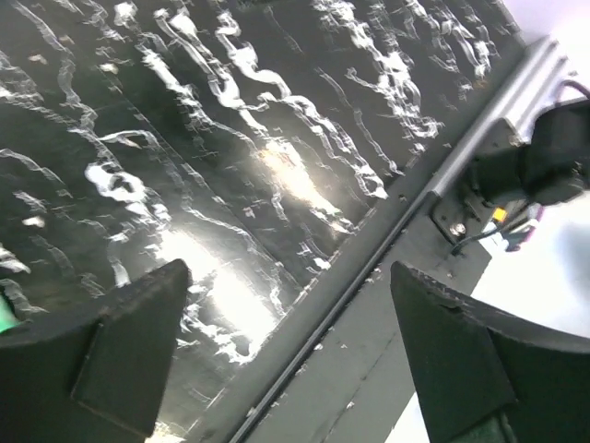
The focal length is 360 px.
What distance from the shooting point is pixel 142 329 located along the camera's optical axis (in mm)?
99

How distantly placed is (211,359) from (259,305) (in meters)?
0.060

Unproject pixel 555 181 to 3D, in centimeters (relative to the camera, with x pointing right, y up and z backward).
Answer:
(24.3, 4.1, -33.4)

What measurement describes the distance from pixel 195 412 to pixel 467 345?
0.266 metres

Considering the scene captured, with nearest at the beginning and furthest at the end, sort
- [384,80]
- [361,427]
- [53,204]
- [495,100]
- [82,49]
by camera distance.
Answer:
[53,204], [82,49], [361,427], [384,80], [495,100]

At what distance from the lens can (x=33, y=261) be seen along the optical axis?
0.837 ft

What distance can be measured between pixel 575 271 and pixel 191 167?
0.552 m

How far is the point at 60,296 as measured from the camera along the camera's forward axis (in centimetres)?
25.9

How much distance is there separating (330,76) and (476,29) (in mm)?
267

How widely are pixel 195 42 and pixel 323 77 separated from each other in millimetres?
132

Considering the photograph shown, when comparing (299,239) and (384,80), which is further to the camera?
(384,80)

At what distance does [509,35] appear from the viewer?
52.5 centimetres

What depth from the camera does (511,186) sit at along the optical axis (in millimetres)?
393

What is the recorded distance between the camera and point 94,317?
3.17 inches

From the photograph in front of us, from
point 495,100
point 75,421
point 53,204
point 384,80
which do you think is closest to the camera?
point 75,421

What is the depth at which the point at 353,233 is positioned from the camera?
14.53 inches

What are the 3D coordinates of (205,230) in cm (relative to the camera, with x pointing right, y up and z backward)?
(-7.8, -0.5, -30.8)

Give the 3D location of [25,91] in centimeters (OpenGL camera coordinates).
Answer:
(-20.3, 10.0, -26.7)

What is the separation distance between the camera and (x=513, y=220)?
0.439m

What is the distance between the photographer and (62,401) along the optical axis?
0.068 m

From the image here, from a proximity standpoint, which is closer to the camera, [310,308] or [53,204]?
[53,204]

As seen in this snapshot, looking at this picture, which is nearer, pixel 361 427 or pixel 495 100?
pixel 361 427

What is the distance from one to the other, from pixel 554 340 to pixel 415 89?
42.2cm
